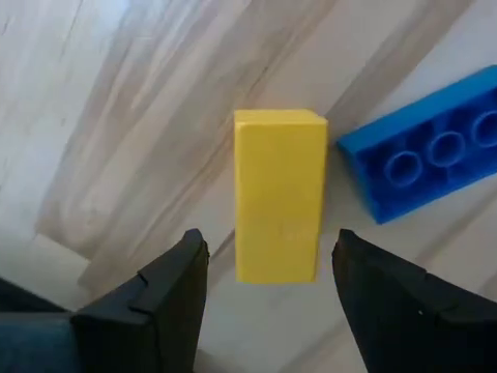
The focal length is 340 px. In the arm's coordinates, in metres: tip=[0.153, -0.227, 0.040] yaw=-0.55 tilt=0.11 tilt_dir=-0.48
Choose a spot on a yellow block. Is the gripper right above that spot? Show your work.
Yellow block: pixel (280, 195)
Spot straight below the gripper: (264, 236)
Gap right in the picture ≈ 0.004 m
Gap up in the picture ≈ 0.016 m
Picture right, in the arm's axes = (cos(yaw), sin(yaw)) = (cos(-0.55), sin(-0.55)) = (0.853, -0.523)
Picture up, in the arm's axes = (-sin(yaw), cos(yaw)) = (0.523, 0.853)
Move = gap right * picture right + gap up * picture up = 0.004 * (0.853, -0.523) + 0.016 * (0.523, 0.853) = (0.012, 0.012) m
Target = tip + move = (0.153, -0.227) + (0.012, 0.012) = (0.165, -0.215) m
Length of the move = sqrt(0.012^2 + 0.012^2) = 0.017 m
Lined up (within 0.02 m)? 0.017 < 0.02, so yes
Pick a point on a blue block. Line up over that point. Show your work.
Blue block: pixel (442, 145)
Spot straight below the gripper: (264, 236)
Gap right in the picture ≈ 0.060 m
Gap up in the picture ≈ 0.030 m
Picture right, in the arm's axes = (cos(yaw), sin(yaw)) = (cos(-0.55), sin(-0.55)) = (0.853, -0.523)
Picture up, in the arm's axes = (-sin(yaw), cos(yaw)) = (0.523, 0.853)
Move = gap right * picture right + gap up * picture up = 0.060 * (0.853, -0.523) + 0.030 * (0.523, 0.853) = (0.067, -0.006) m
Target = tip + move = (0.153, -0.227) + (0.067, -0.006) = (0.220, -0.233) m
Length of the move = sqrt(0.067^2 + (-0.006)^2) = 0.067 m
Lined up before the move (within 0.02 m)? 0.067 >= 0.02, so no
